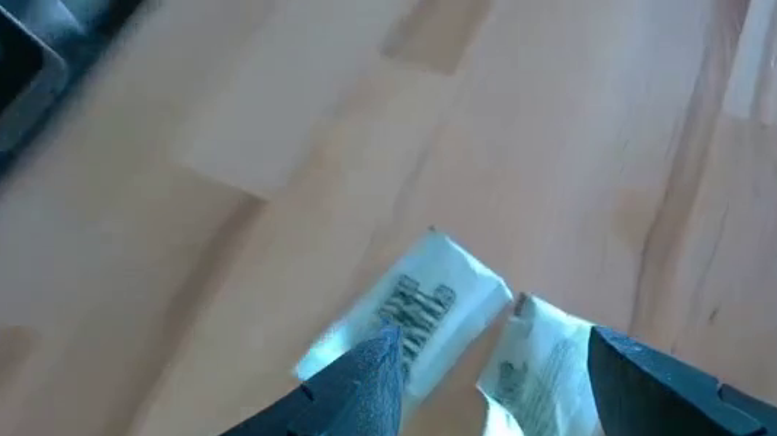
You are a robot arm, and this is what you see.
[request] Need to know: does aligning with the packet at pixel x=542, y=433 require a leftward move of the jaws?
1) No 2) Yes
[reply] 1)
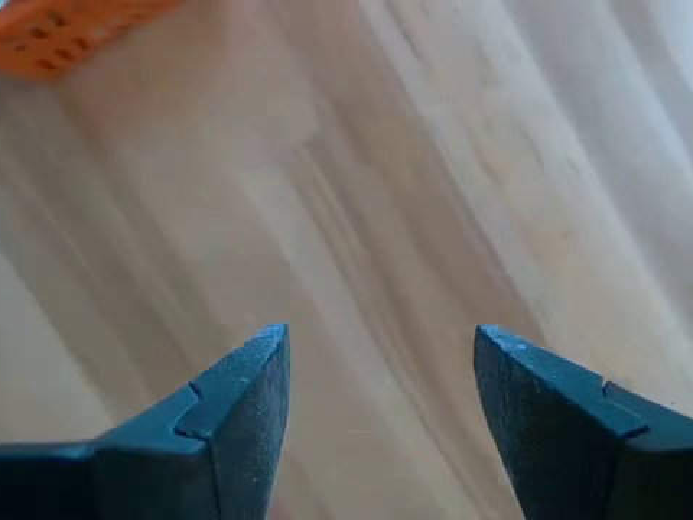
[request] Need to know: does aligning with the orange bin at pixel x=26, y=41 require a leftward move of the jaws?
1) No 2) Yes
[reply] 2)
